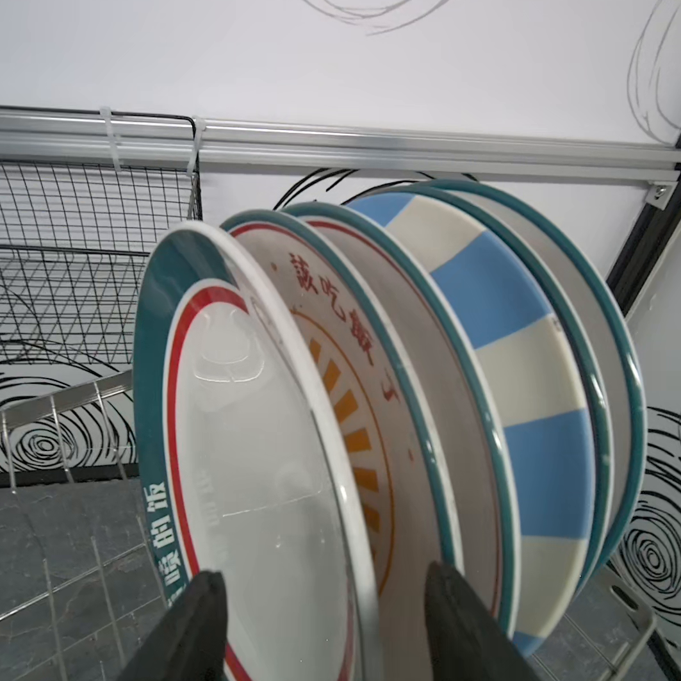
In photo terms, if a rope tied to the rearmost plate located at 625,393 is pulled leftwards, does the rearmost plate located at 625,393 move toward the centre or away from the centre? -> toward the centre
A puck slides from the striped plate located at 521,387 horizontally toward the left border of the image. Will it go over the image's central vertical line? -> yes
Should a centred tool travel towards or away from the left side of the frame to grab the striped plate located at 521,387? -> away from
